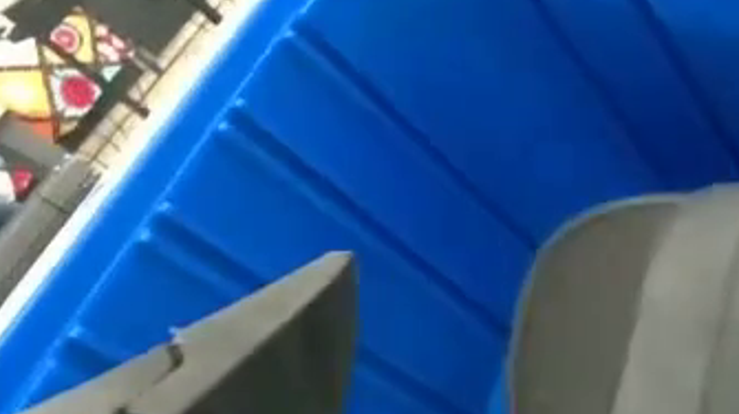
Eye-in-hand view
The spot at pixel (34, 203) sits 257 cm from the camera.
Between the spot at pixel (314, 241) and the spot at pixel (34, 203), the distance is 259 cm.
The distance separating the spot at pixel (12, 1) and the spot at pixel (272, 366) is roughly 321 cm.
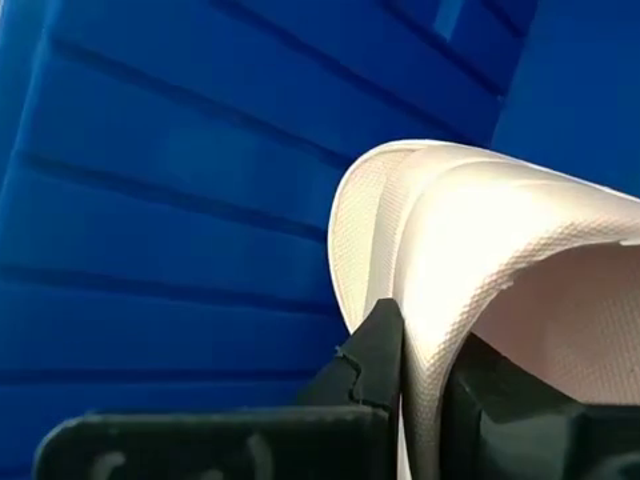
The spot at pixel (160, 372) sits 16 cm from the camera.
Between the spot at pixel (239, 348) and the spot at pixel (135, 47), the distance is 11 cm.
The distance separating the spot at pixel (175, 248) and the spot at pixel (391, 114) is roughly 10 cm.
